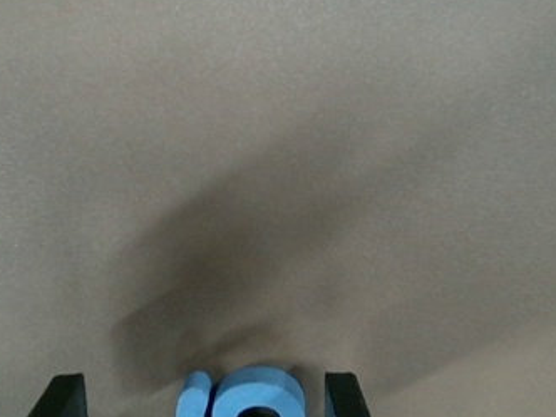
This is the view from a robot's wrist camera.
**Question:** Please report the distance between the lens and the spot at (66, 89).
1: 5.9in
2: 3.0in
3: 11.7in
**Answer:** 1

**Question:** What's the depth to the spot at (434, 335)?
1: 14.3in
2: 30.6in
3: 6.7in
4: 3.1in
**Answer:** 3

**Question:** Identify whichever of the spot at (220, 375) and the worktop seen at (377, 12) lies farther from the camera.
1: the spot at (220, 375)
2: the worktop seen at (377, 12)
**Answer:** 1

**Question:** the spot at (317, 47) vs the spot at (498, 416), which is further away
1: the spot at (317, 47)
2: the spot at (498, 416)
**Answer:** 2

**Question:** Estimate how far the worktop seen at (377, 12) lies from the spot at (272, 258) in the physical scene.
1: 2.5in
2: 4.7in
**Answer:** 1

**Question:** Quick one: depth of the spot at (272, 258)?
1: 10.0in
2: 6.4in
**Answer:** 2

